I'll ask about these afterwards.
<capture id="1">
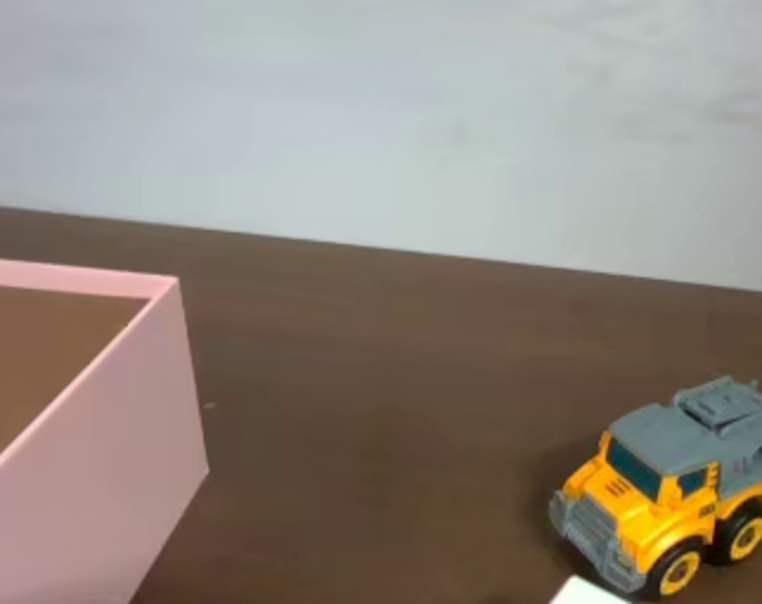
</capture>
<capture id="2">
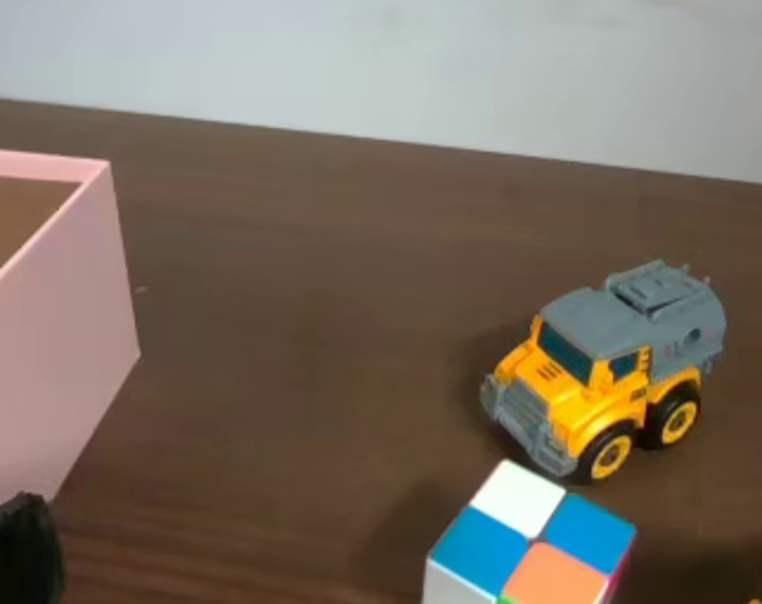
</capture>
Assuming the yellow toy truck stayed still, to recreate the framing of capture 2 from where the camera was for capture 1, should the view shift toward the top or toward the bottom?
toward the bottom

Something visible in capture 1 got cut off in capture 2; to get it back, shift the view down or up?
up

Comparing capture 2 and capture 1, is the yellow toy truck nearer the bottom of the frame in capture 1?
yes

